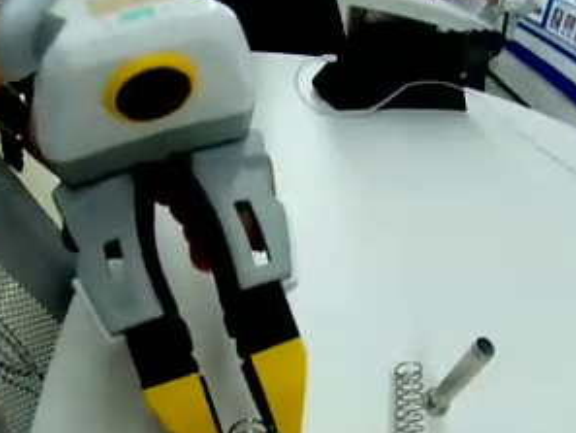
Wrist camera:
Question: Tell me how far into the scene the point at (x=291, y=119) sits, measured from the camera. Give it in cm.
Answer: Around 44.0 centimetres.

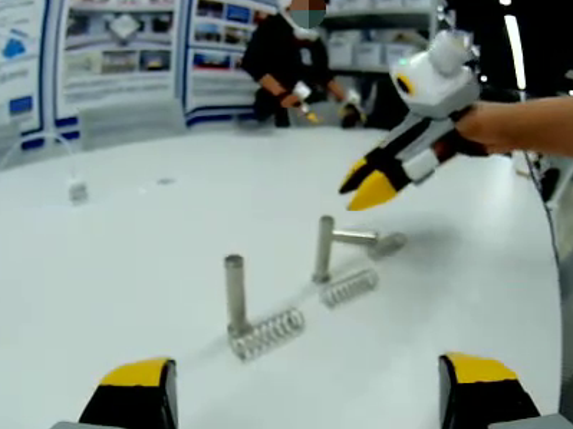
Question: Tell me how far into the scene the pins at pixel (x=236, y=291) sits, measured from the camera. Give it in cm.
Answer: Around 18.0 centimetres.

